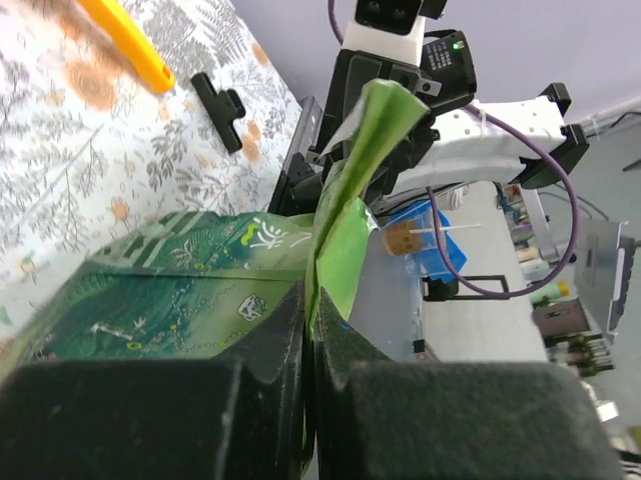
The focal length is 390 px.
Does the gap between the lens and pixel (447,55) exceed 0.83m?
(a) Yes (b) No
(b)

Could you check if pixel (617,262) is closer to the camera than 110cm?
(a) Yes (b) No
(a)

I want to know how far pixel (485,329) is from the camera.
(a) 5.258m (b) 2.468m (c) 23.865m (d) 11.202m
(b)

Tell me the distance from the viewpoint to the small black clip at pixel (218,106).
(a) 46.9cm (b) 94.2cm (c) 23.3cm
(a)

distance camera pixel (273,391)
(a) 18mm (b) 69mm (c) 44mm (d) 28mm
(c)

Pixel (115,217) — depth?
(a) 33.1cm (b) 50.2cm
(a)

